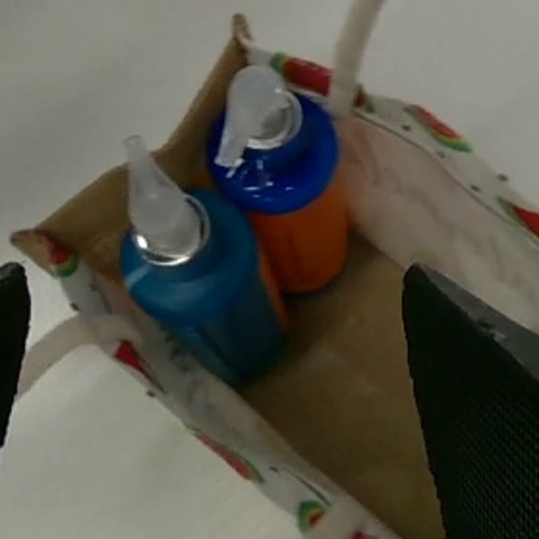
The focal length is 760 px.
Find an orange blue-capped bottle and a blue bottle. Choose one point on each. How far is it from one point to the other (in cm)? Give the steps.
Orange blue-capped bottle: pixel (273, 147), depth ≈ 28.8 cm
Blue bottle: pixel (196, 271), depth ≈ 28.2 cm
Offset across the image ≈ 5.5 cm
Depth offset = 28.8 - 28.2 = 0.6 cm
Total distance = √(offset across the image² + depth offset²) = √(5.5² + 0.6²) = 5.5 cm
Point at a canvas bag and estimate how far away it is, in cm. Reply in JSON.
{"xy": [323, 431], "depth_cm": 38.6}
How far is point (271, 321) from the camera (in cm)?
35.4
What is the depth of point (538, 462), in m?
0.085
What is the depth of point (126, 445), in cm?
40.5
